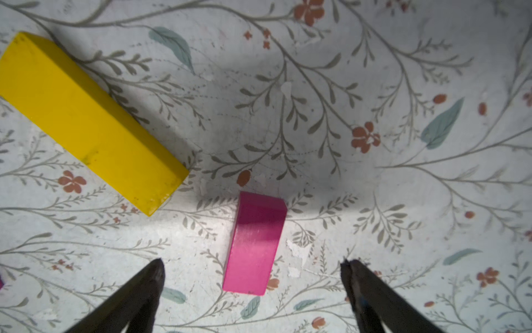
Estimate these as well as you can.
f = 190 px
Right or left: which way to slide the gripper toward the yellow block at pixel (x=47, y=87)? left
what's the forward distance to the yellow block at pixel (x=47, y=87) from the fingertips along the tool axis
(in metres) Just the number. 0.027
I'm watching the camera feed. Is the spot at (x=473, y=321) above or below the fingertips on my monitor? below
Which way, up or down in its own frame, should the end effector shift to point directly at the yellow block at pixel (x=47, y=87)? up
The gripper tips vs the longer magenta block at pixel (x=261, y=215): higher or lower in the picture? lower
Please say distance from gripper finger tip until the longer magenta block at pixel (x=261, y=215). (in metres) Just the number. 0.026
